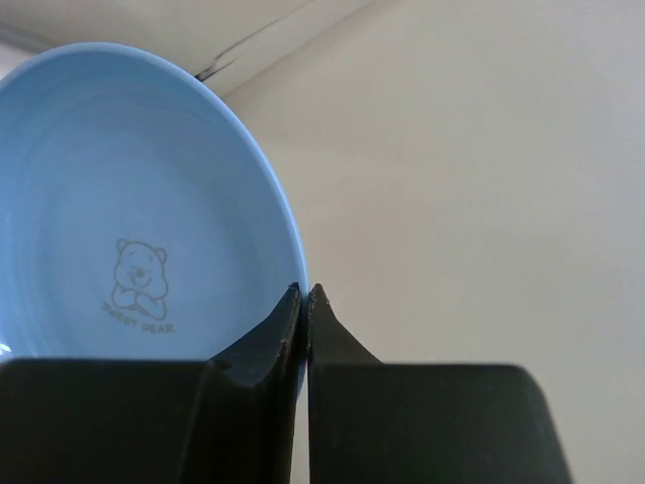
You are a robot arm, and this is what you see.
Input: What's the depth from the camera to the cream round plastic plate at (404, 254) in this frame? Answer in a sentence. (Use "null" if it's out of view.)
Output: null
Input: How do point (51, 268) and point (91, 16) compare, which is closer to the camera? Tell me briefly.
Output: point (51, 268)
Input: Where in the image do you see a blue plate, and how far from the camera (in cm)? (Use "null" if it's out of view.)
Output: (121, 203), 18.8 cm
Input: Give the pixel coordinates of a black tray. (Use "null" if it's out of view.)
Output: null
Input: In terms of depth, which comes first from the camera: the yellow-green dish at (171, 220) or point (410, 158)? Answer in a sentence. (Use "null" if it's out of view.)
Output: null
